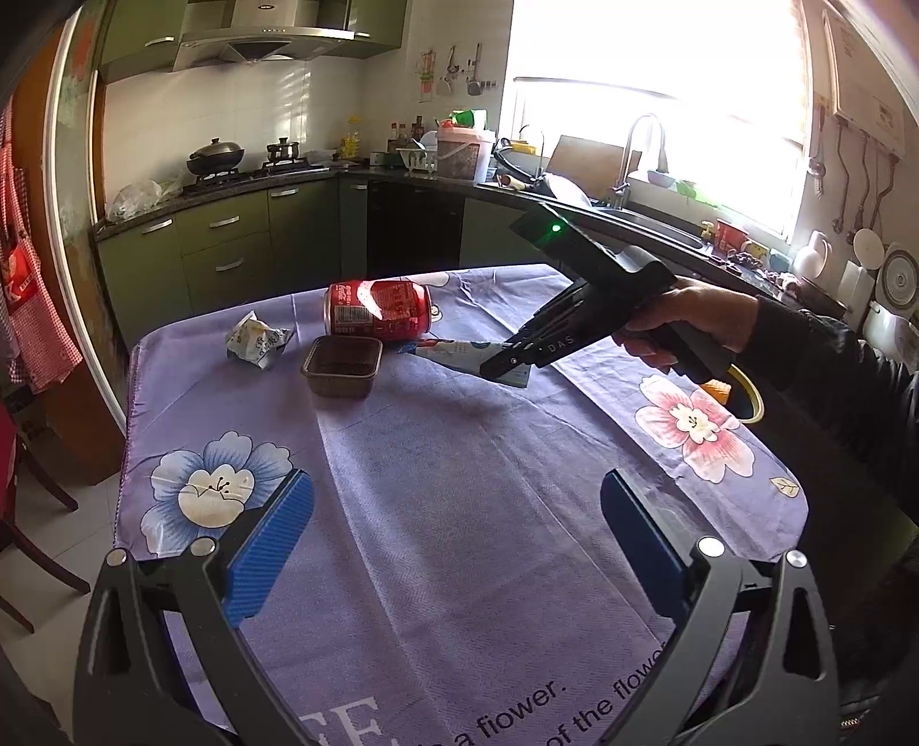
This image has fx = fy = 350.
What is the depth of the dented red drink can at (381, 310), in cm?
36.3
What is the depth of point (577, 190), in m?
1.098
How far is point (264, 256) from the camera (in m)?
1.481
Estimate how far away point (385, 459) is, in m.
0.256
